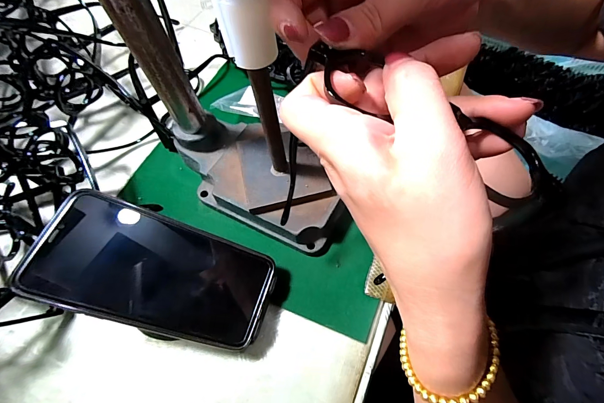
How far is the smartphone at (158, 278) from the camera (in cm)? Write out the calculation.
Opposite edges: (35, 240), (267, 307)
Physical span across the view ~ 18.4 cm
Span in pixels = sqrt((267 - 35)**2 + (307 - 240)**2) = 241 px
Focal length ~ 310 px
Distance = focal length * physical span / span in pixels = 310 * 18.4 / 241 = 23.7 cm
